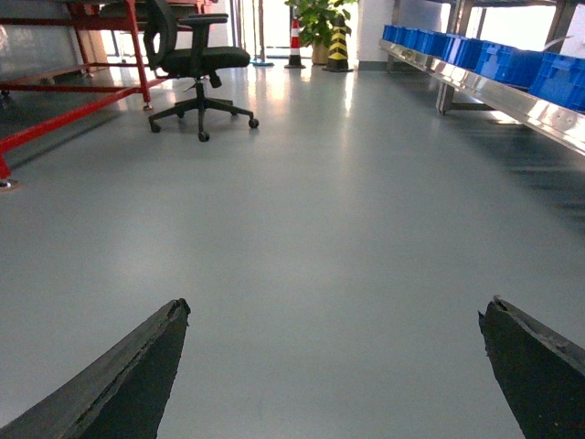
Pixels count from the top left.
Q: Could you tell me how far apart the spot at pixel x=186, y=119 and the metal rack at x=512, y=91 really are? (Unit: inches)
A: About 75.2 in.
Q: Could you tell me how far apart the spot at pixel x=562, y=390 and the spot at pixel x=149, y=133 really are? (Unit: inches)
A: About 94.9 in.
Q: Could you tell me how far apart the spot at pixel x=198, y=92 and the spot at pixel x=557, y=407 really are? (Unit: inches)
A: About 95.3 in.
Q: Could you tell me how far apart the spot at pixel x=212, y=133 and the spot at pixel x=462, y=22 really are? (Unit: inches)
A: About 68.5 in.
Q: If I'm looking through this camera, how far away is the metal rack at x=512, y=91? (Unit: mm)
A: About 1497 mm.
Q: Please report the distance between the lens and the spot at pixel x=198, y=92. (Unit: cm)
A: About 224.0 cm.
